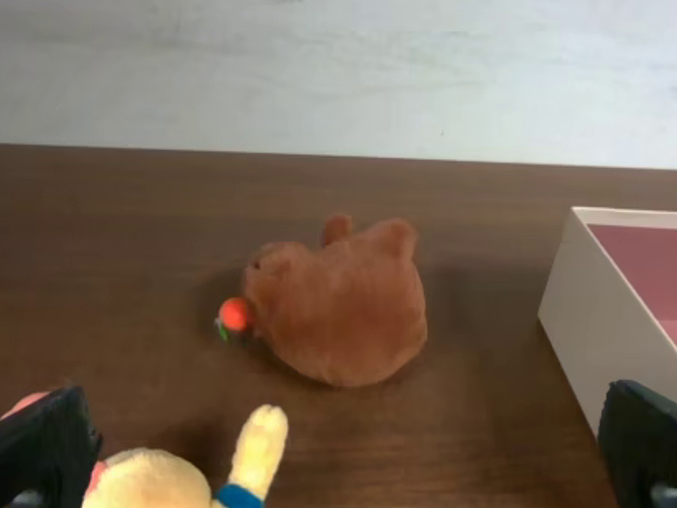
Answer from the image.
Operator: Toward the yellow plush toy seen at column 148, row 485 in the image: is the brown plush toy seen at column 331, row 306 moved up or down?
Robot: down
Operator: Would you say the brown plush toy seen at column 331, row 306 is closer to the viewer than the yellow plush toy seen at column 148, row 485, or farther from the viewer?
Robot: farther
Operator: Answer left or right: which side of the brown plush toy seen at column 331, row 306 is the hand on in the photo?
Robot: right
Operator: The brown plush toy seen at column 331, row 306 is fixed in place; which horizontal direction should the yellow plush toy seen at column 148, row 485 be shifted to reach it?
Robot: right
